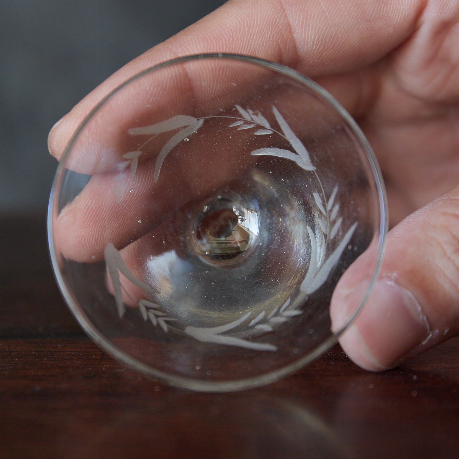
how wide would u say the glass rim at 244,381 is
(in centimetres) Round it. Tell me briefly. In reality, the glass rim at 244,381 is 6 centimetres wide.
